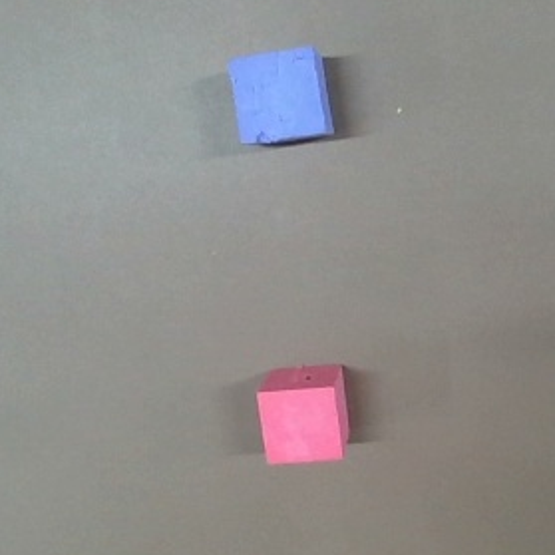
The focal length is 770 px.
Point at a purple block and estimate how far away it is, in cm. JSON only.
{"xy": [279, 88], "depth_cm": 53.5}
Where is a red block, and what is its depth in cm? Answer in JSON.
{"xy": [301, 398], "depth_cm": 58.3}
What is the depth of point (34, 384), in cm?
65.2
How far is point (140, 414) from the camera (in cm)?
65.3
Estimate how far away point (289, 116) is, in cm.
53.7
